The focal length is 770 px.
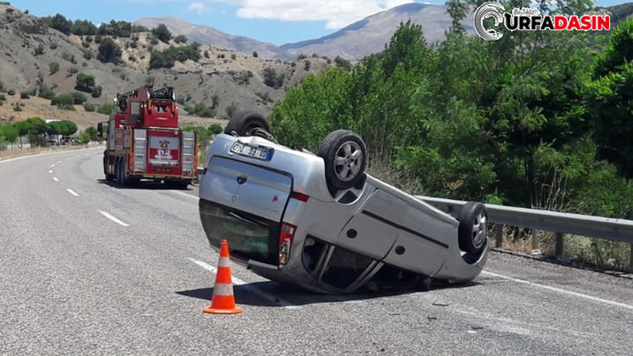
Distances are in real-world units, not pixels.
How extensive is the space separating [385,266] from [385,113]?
631 inches

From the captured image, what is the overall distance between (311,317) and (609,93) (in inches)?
463

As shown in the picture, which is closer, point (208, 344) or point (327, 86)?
point (208, 344)

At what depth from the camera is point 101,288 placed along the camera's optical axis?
853cm

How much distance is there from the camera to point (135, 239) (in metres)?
12.8

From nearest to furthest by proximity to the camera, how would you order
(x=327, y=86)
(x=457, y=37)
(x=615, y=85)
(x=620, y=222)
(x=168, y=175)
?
(x=620, y=222), (x=615, y=85), (x=457, y=37), (x=168, y=175), (x=327, y=86)

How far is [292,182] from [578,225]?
576cm

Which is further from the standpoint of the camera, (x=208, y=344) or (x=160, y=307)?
(x=160, y=307)

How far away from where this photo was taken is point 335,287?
326 inches

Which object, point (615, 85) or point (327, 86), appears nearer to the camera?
point (615, 85)

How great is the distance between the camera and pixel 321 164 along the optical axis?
7.59 m

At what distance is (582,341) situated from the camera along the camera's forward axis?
22.0 ft

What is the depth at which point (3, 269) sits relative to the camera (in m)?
9.75

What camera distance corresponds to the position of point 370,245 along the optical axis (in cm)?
809

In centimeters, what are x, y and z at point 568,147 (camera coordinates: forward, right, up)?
(1983, 652, 80)

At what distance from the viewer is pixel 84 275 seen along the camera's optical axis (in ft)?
30.6

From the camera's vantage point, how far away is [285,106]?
1735 inches

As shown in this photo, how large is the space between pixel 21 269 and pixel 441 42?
1450cm

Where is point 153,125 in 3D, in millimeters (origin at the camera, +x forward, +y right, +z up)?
(28188, -5993, 1937)

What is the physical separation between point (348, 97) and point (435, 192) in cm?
708

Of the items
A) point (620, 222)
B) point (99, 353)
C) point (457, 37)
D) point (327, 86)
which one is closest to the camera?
point (99, 353)

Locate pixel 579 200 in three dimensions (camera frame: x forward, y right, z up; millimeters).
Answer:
(18719, 6431, -562)

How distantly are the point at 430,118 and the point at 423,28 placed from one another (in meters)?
20.1
